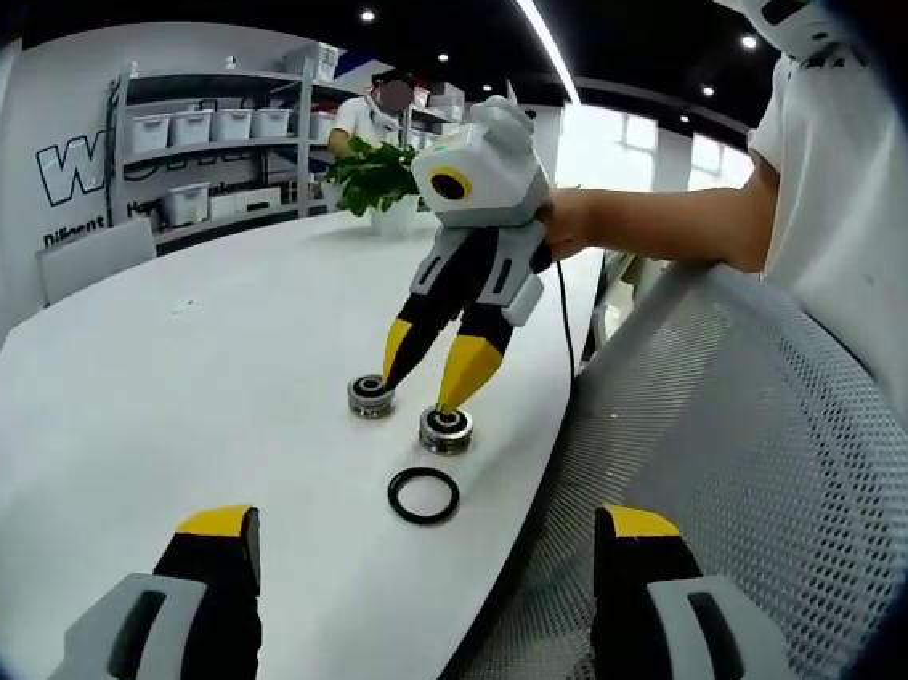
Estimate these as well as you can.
**Looking at the picture, what's the actual width of the small metal wheel seen at (371, 400)?
A) 2 centimetres
B) 4 centimetres**
B

**Measure how far the potted plant seen at (374, 178) and the small metal wheel seen at (371, 400) are from each other.
A) 19 centimetres
B) 49 centimetres
C) 78 centimetres
D) 31 centimetres**
C

